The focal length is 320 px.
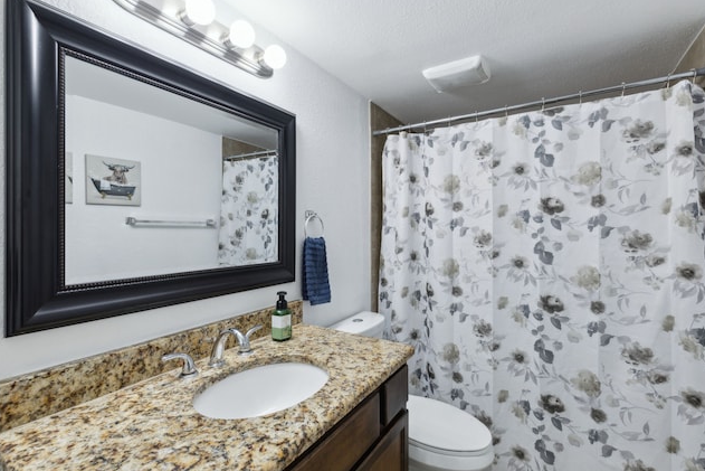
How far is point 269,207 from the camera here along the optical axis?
53.2 inches

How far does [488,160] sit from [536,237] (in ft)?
1.53

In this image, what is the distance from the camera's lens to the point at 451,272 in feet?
6.04

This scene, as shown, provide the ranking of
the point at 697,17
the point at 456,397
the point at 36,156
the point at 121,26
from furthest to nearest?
the point at 456,397 → the point at 697,17 → the point at 121,26 → the point at 36,156

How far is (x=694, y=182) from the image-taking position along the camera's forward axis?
4.19 ft

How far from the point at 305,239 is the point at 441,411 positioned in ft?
3.44

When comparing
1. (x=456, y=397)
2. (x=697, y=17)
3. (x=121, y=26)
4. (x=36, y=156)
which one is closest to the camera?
(x=36, y=156)

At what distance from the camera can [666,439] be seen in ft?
4.40

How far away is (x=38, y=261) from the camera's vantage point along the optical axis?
74 cm

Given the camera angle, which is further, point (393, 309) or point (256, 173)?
point (393, 309)

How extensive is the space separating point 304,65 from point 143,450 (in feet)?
5.06

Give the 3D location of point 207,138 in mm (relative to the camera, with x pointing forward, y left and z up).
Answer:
(1126, 503, 337)

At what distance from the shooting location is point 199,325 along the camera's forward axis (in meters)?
1.09

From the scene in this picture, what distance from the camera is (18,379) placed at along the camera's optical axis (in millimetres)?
701

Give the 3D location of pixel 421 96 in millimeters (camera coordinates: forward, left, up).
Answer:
(2023, -434, 867)

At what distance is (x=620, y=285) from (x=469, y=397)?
0.93 meters

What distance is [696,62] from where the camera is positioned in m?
1.40

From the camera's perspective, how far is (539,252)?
1.59 metres

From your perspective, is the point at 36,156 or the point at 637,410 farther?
the point at 637,410

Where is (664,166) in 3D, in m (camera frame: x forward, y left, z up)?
(1.35, -1.31, 0.29)

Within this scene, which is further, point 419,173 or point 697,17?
point 419,173

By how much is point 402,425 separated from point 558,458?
103 centimetres

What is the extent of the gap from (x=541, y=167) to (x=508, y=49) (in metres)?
0.57
